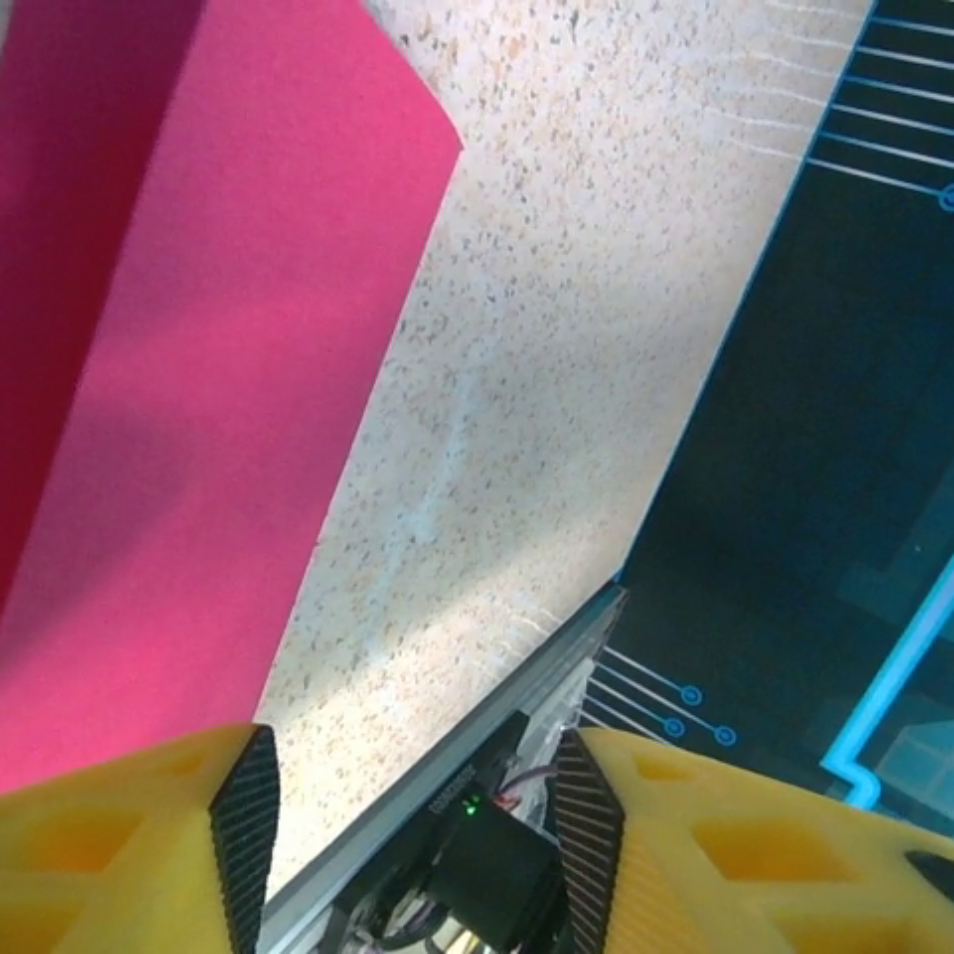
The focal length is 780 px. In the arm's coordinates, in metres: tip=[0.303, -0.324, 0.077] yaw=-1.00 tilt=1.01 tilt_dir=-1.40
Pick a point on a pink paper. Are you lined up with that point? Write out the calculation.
Pink paper: at (299, 159)
Where the gripper would land if lowered vertically: (70, 525)
Offset right in the image: about 0.059 m
Offset up in the image: about 0.036 m
Image right, in the arm's axes = (cos(yaw), sin(yaw)) = (cos(-1.00), sin(-1.00)) = (0.540, -0.841)
Image up, in the arm's axes = (-sin(yaw), cos(yaw)) = (0.841, 0.540)
Move = offset right * image right + offset up * image up = 0.059 * (0.540, -0.841) + 0.036 * (0.841, 0.540) = (0.062, -0.030) m
New position = tip + move = (0.303, -0.324) + (0.062, -0.030) = (0.365, -0.354) m
Length of the move = sqrt(0.062^2 + (-0.030)^2) = 0.069 m
Lined up (within 0.02 m)? 0.069 >= 0.02, so no
